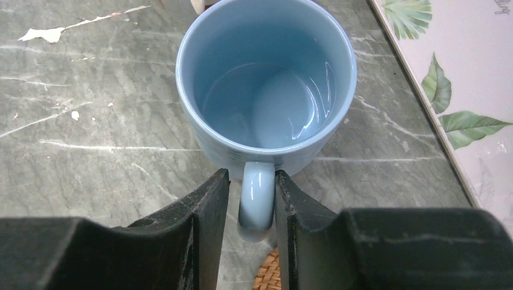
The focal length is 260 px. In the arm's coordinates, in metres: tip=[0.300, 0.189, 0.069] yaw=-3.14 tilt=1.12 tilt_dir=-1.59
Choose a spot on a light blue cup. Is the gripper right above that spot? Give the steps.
Light blue cup: pixel (266, 61)
Where the gripper would land: (251, 176)
Error right in the image ≈ 0.009 m
Error up in the image ≈ 0.084 m
Image right, in the arm's axes = (cos(yaw), sin(yaw)) = (cos(-3.14), sin(-3.14)) = (-1.000, -0.002)
Image up, in the arm's axes = (-sin(yaw), cos(yaw)) = (0.002, -1.000)
Move = error right × image right + error up × image up = 0.009 × (-1.000, -0.002) + 0.084 × (0.002, -1.000) = (-0.009, -0.084) m
Target = tip + move = (0.300, 0.189) + (-0.009, -0.084) = (0.291, 0.105) m
Distance to move = √((-0.009)² + (-0.084)²) = 0.084 m
Lined up (within 0.02 m)? 0.084 ≥ 0.02, so no
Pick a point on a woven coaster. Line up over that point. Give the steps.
Woven coaster: pixel (268, 266)
Where the gripper would land: (251, 176)
Error right in the image ≈ 0.014 m
Error up in the image ≈ -0.058 m
Image right, in the arm's axes = (cos(yaw), sin(yaw)) = (cos(-3.14), sin(-3.14)) = (-1.000, -0.002)
Image up, in the arm's axes = (-sin(yaw), cos(yaw)) = (0.002, -1.000)
Move = error right × image right + error up × image up = 0.014 × (-1.000, -0.002) + (-0.058) × (0.002, -1.000) = (-0.014, 0.058) m
Target = tip + move = (0.300, 0.189) + (-0.014, 0.058) = (0.286, 0.247) m
Distance to move = √((-0.014)² + 0.058²) = 0.060 m
Lined up before the move (within 0.02 m)? 0.060 ≥ 0.02, so no
